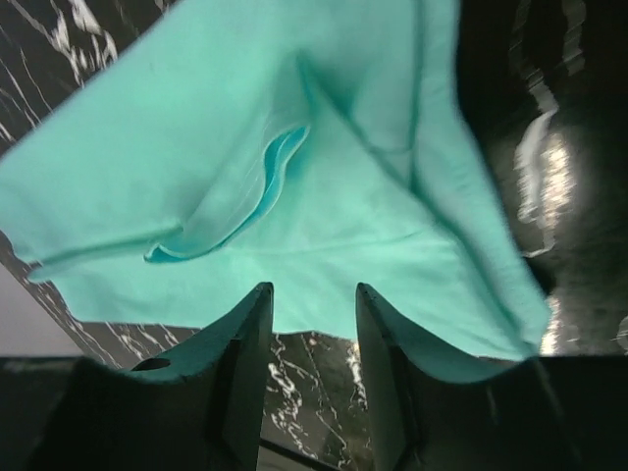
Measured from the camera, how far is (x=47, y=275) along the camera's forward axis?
503mm

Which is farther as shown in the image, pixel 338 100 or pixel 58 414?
pixel 338 100

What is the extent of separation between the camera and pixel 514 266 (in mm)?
186

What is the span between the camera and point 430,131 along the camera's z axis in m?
0.163

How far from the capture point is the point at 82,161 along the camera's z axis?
0.307m

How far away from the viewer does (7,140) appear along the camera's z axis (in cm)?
35.0

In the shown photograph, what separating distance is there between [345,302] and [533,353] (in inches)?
4.28

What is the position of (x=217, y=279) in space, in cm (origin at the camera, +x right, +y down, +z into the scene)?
(-8.3, 3.2, 31.6)

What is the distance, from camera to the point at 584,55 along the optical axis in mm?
127

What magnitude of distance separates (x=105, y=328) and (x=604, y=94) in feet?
2.092

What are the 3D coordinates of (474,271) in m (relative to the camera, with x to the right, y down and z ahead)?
(0.077, 0.016, 0.189)

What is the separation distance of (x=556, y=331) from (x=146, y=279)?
350 mm

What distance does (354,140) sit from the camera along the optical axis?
0.562 feet

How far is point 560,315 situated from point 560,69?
0.398 feet

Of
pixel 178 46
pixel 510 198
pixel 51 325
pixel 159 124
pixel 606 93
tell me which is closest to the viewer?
pixel 606 93

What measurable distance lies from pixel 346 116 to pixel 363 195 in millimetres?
38

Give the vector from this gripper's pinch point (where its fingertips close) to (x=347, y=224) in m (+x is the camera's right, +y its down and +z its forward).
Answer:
(0.018, -0.028, 0.057)

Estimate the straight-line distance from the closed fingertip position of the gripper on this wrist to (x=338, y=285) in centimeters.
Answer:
9.4

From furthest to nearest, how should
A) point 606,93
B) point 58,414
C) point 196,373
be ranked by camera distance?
1. point 606,93
2. point 196,373
3. point 58,414

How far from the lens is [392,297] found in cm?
22.1

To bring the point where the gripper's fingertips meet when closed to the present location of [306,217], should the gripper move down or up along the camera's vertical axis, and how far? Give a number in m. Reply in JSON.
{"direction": "up", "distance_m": 0.032}

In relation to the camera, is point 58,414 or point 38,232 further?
point 38,232

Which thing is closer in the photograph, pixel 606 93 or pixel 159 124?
pixel 606 93

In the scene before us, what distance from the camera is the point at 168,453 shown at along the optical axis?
5.3 centimetres

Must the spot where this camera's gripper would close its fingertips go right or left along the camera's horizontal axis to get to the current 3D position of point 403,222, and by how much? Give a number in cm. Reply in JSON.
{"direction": "right", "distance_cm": 4.4}

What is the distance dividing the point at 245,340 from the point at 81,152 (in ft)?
0.933

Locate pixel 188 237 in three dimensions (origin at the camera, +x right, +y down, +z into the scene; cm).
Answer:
(-8.4, -0.1, 24.9)
